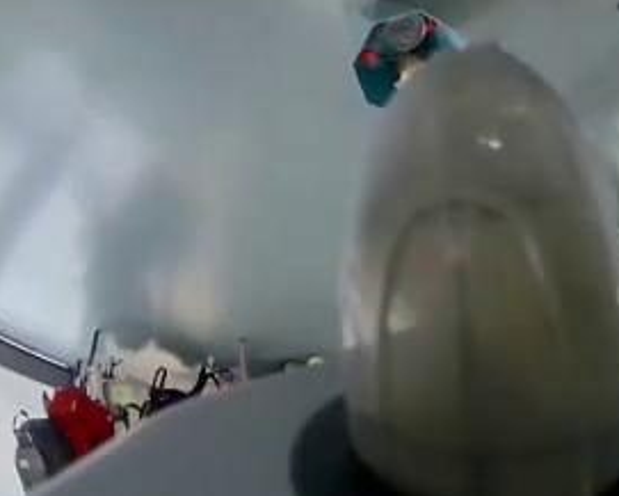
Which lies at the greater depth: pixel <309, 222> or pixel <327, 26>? Pixel <309, 222>
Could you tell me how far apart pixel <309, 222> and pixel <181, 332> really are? Approx. 3.0 feet
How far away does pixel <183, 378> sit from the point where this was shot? Approx. 6.7 feet
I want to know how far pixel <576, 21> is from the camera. Approx. 2.2 feet
